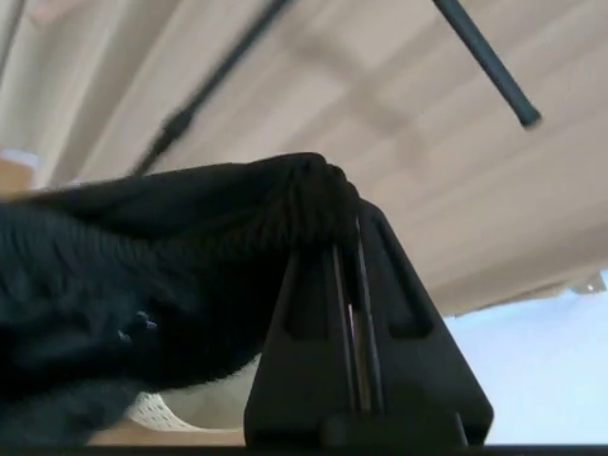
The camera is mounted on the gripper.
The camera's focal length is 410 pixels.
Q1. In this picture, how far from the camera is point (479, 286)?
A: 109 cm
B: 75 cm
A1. A

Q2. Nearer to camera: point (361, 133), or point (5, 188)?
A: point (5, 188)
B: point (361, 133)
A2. B

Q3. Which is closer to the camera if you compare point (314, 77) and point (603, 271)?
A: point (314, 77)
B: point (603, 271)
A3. A

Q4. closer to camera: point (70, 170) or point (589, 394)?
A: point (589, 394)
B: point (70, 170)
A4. A

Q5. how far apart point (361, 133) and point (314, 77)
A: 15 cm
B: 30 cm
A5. A

